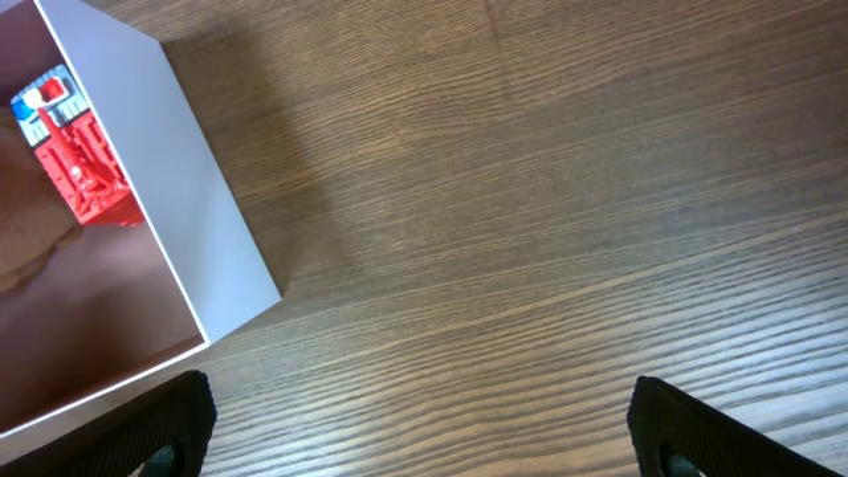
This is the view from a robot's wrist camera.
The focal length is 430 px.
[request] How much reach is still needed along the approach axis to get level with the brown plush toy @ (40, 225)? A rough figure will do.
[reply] 16 cm
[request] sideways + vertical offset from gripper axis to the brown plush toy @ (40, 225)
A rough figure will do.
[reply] 22 cm left and 3 cm down
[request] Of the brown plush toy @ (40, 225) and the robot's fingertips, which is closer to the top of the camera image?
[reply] the brown plush toy @ (40, 225)
